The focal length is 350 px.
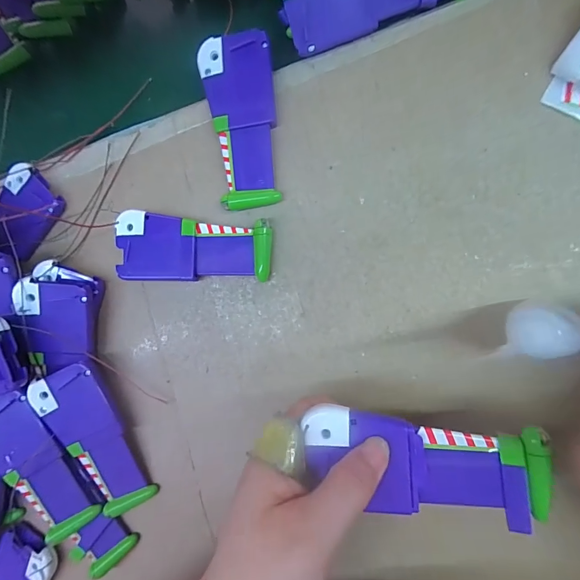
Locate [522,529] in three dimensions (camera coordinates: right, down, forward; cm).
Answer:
(11.4, 11.7, 17.0)

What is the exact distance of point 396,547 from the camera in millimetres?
254

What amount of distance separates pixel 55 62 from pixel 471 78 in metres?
0.35

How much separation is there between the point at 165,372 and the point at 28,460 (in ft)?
0.41

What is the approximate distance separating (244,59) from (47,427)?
307 mm

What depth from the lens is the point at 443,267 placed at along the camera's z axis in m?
0.23

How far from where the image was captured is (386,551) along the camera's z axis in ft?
0.83

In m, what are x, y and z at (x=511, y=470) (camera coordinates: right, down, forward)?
(0.109, 0.089, 0.171)

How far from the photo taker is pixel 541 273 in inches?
8.45

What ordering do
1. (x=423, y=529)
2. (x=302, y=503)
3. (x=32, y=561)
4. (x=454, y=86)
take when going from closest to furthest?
(x=302, y=503)
(x=454, y=86)
(x=423, y=529)
(x=32, y=561)

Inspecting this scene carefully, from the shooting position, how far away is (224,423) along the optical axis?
26.2 centimetres

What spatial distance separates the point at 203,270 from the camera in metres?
0.26

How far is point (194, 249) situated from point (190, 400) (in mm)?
116

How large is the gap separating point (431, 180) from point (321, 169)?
7.4 centimetres

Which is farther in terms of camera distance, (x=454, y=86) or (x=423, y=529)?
(x=423, y=529)

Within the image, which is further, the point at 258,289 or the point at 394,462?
the point at 258,289

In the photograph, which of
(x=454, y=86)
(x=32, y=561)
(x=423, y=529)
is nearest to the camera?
(x=454, y=86)

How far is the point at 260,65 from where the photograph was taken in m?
0.24

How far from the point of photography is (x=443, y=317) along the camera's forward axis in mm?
227

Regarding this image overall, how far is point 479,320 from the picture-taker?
22.2 cm

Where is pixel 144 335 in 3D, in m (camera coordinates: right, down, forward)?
(-0.115, 0.036, 0.276)

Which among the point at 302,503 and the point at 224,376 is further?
the point at 224,376

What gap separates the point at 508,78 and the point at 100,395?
353 millimetres
